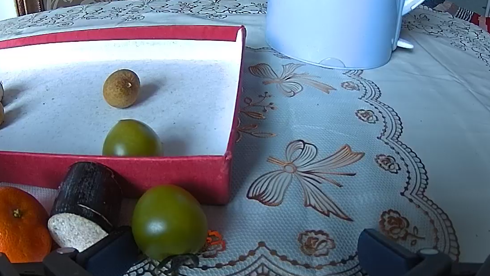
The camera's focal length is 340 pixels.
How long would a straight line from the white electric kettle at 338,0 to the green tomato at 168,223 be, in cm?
26.6
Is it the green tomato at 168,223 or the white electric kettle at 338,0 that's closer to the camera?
green tomato
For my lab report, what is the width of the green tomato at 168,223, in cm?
3.2
